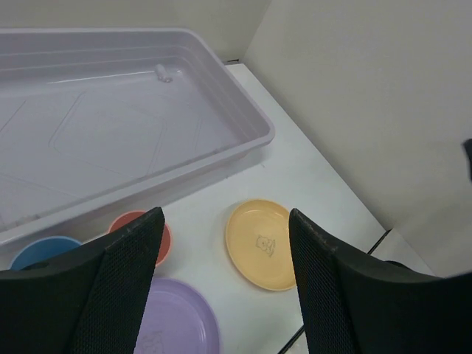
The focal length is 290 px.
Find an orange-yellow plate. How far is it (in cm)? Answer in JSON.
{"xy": [258, 243], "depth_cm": 61.1}
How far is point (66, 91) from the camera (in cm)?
61.6
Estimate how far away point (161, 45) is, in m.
0.724
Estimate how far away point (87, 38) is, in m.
0.596
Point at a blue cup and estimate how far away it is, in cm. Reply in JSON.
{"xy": [43, 248], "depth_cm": 34.9}
